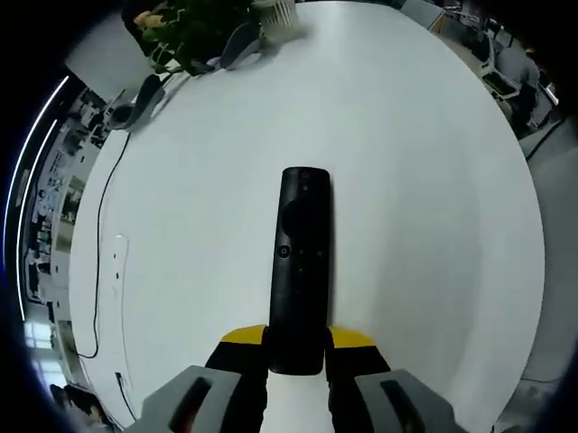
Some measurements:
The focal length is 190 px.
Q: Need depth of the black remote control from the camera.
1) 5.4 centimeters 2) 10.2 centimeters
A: 2
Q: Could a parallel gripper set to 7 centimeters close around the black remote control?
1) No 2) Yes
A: 2
